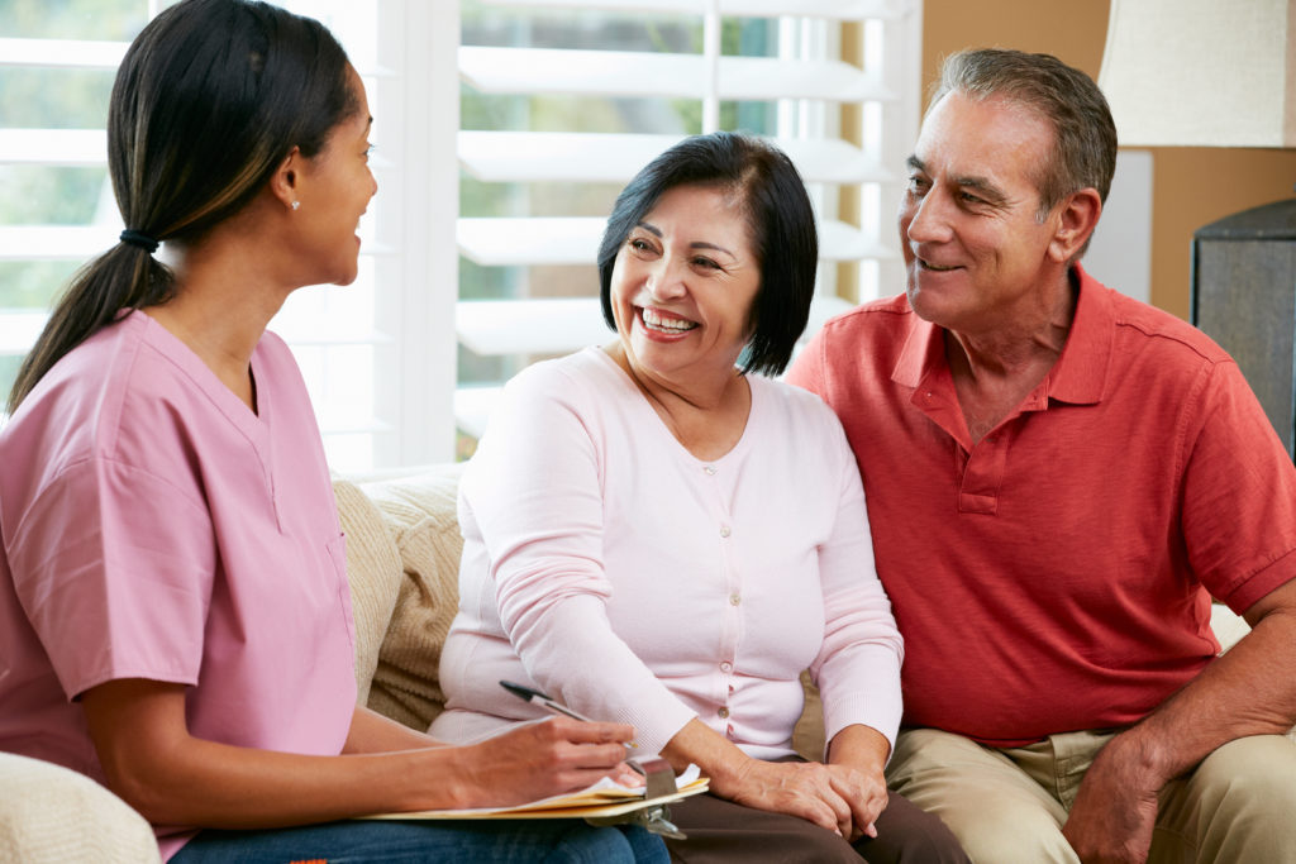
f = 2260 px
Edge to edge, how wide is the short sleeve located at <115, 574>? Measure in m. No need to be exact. 0.2 m
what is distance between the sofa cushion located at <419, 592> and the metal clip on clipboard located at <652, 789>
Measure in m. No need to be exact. 0.7 m
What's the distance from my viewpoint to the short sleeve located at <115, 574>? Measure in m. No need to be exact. 1.8 m
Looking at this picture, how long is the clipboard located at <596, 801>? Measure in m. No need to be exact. 0.3 m
